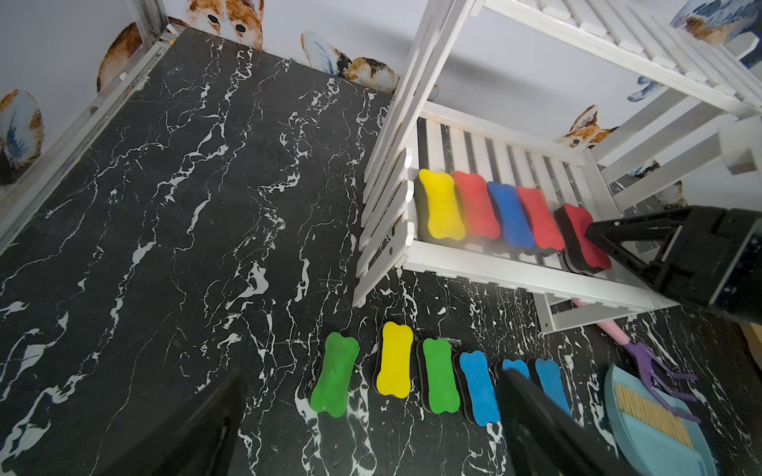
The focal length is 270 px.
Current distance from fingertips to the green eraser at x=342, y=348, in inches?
approx. 8.0 in
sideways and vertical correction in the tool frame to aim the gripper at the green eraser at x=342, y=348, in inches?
left by 1.3 in, down by 5.7 in
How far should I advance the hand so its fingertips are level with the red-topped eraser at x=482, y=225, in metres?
approx. 0.158 m
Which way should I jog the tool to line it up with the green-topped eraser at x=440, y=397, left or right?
right
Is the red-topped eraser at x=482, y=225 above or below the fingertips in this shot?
above
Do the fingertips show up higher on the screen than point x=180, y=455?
yes
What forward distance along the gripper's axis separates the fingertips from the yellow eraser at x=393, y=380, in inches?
approx. 5.1 in
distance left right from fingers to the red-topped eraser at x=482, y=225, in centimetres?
right by 10.0 cm
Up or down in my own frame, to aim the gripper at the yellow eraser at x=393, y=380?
down
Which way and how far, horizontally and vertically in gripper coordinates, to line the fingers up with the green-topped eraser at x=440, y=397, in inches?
right by 3.0 in, down by 7.8 in
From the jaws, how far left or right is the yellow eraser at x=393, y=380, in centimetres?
right by 2.2 cm
